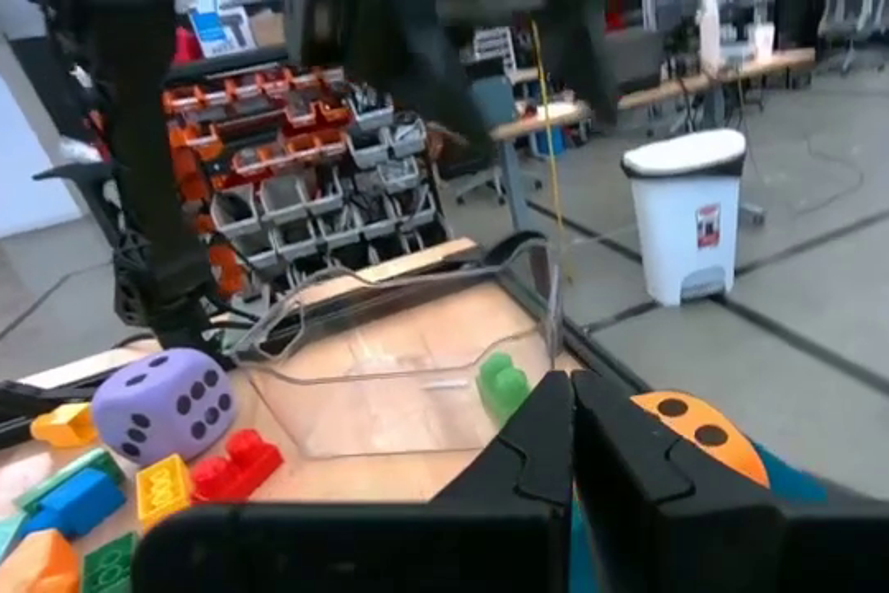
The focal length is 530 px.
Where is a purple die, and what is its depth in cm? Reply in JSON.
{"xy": [162, 402], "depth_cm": 44.5}
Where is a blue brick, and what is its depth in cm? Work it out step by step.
Location: (86, 499)
Edge pixels: (67, 481), (99, 522)
Apparent span = √((99 − 67)² + (522 − 481)²) = 52 px
True span ≈ 4.2 cm
Depth = focal length × true span ÷ apparent span = 530 × 4.2 ÷ 52 = 42.8 cm
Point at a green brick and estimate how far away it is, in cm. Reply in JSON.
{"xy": [96, 460], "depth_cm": 44.7}
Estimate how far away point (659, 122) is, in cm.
499.6
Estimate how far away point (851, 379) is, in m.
1.620
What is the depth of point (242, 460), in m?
0.422
